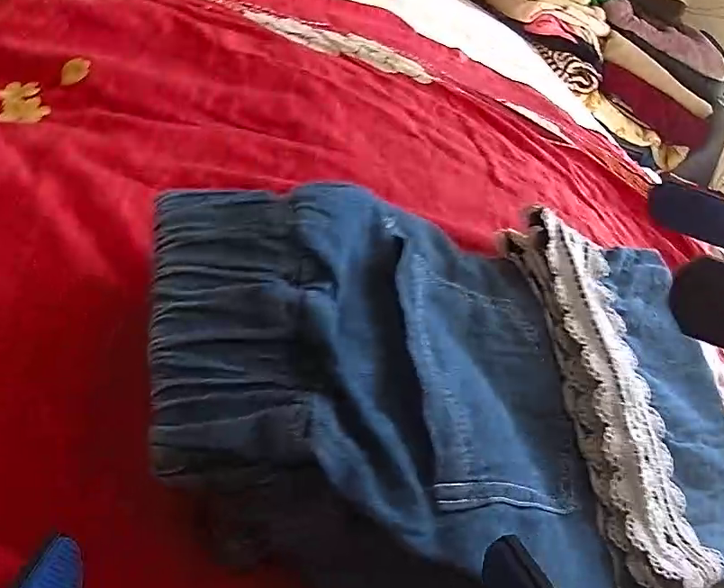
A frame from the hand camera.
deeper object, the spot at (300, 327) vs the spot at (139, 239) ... spot at (139, 239)
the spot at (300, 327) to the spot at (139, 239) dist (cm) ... 9
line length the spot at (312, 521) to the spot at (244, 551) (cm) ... 2
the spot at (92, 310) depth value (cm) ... 16
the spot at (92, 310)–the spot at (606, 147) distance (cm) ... 76
